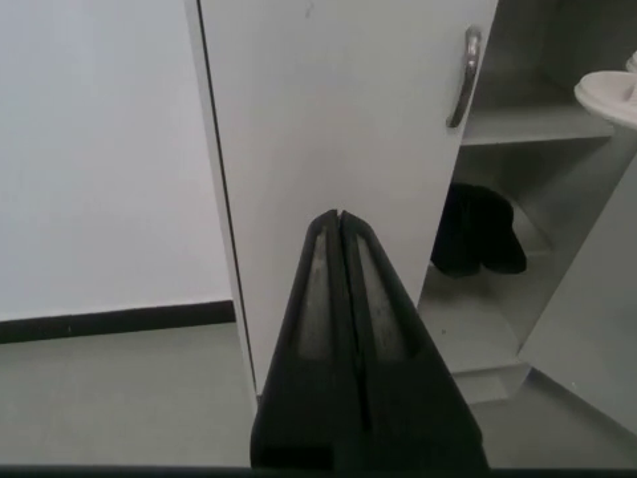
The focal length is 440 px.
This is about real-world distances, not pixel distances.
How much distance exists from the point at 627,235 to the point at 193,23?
0.597 meters

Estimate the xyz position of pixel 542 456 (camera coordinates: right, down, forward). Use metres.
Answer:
(0.434, 0.423, 0.842)

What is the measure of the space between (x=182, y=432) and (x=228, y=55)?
2.511 feet

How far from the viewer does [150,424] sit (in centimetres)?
86.0

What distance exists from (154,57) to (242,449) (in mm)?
709

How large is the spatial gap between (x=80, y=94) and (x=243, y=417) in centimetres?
66.4

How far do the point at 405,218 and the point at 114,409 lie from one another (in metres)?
0.747

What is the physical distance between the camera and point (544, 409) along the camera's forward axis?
90.9 cm

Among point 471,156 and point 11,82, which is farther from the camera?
point 471,156

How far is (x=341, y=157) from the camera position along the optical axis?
0.435 m

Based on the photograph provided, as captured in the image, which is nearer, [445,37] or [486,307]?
[445,37]

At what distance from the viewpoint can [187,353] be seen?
970 millimetres

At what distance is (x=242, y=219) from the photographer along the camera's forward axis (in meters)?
0.456

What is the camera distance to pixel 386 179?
46.5 centimetres

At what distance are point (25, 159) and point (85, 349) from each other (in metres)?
0.471

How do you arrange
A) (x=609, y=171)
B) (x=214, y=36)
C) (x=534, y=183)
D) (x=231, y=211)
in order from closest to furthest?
(x=214, y=36) → (x=231, y=211) → (x=609, y=171) → (x=534, y=183)

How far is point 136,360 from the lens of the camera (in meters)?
0.953

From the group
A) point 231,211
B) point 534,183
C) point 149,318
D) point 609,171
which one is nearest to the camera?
point 231,211

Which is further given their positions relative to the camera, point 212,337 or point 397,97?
point 212,337

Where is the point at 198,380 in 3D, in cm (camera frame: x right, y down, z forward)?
(-26.2, 30.9, 92.7)

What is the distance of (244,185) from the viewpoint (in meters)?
0.429

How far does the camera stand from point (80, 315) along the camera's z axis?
0.945 meters

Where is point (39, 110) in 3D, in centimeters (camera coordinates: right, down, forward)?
(-43.4, -19.9, 65.5)
